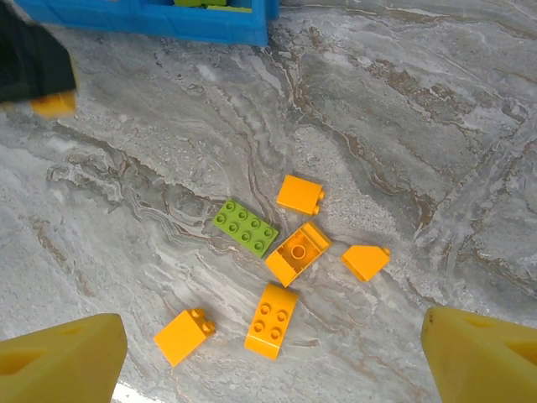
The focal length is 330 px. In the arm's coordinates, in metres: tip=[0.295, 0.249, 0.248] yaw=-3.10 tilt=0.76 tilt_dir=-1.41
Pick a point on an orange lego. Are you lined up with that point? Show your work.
Orange lego: at (271, 321)
Spot straight below the gripper: (301, 313)
Offset right in the image ≈ -0.026 m
Offset up in the image ≈ -0.006 m
Image right, in the arm's axes = (cos(yaw), sin(yaw)) = (cos(-3.10), sin(-3.10)) = (-0.999, -0.042)
Image up, in the arm's axes = (-sin(yaw), cos(yaw)) = (0.042, -0.999)
Move = offset right × image right + offset up × image up = -0.026 × (-0.999, -0.042) + (-0.006) × (0.042, -0.999) = (0.026, 0.007) m
Target = tip + move = (0.295, 0.249) + (0.026, 0.007) = (0.321, 0.256) m
Distance to move = √(0.026² + 0.007²) = 0.027 m
Lined up (within 0.02 m)? 0.027 ≥ 0.02, so no
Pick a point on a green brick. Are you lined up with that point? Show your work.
Green brick: at (241, 224)
Spot straight below the gripper: (301, 313)
Offset right in the image ≈ -0.055 m
Offset up in the image ≈ 0.086 m
Image right, in the arm's axes = (cos(yaw), sin(yaw)) = (cos(-3.10), sin(-3.10)) = (-0.999, -0.042)
Image up, in the arm's axes = (-sin(yaw), cos(yaw)) = (0.042, -0.999)
Move = offset right × image right + offset up × image up = -0.055 × (-0.999, -0.042) + 0.086 × (0.042, -0.999) = (0.059, -0.084) m
Target = tip + move = (0.295, 0.249) + (0.059, -0.084) = (0.354, 0.165) m
Distance to move = √(0.059² + (-0.084)²) = 0.103 m
Lined up (within 0.02 m)? 0.103 ≥ 0.02, so no
